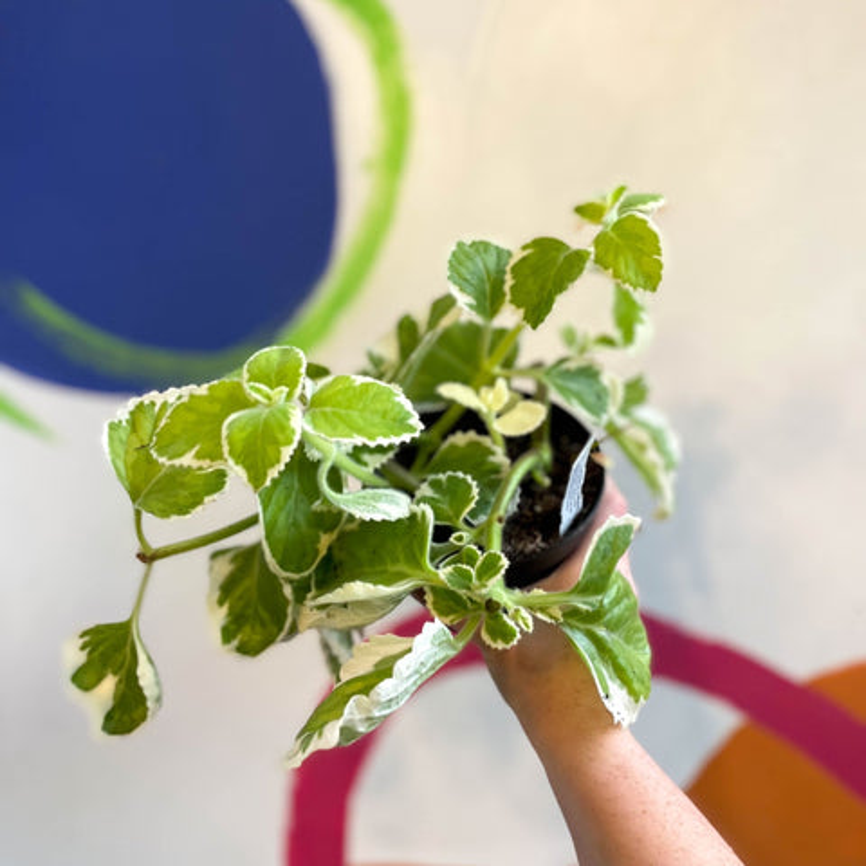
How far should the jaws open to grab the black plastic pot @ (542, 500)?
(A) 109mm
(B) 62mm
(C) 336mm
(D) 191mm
A
